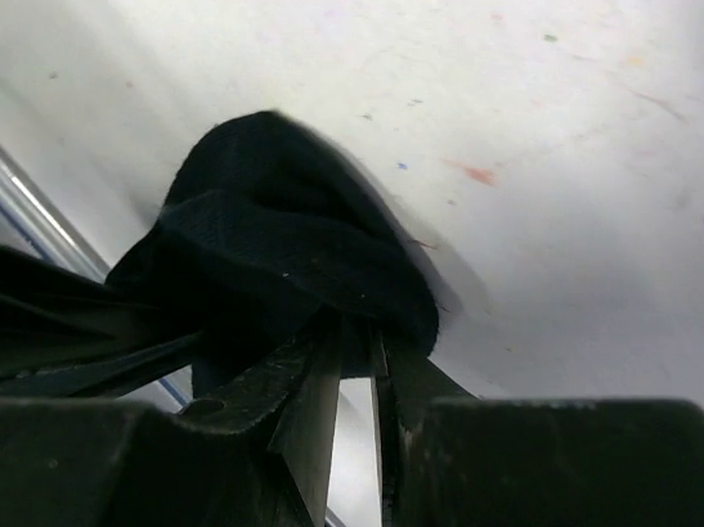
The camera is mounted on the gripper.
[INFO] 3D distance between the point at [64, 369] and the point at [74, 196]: 12.5 cm
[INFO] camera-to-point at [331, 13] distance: 9.7 cm
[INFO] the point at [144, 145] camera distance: 17.7 cm
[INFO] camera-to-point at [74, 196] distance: 25.3 cm
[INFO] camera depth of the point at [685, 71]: 6.8 cm
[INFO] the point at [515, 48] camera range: 8.0 cm
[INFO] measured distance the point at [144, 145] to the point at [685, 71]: 16.2 cm
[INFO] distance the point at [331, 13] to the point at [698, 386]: 10.5 cm
